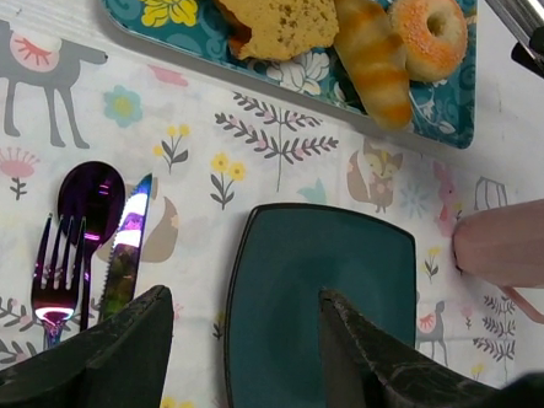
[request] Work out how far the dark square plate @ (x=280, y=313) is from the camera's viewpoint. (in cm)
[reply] The depth is 35.0 centimeters.
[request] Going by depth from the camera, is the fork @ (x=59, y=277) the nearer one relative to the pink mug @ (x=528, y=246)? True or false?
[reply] True.
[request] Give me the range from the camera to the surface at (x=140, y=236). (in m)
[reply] It's roughly 0.313 meters from the lens.
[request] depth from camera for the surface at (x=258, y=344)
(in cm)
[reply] About 33.4 centimeters.
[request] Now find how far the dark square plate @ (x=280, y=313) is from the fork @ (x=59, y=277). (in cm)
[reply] Estimated: 15.5 centimeters.
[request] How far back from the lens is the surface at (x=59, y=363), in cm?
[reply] Depth: 8.4 centimeters.
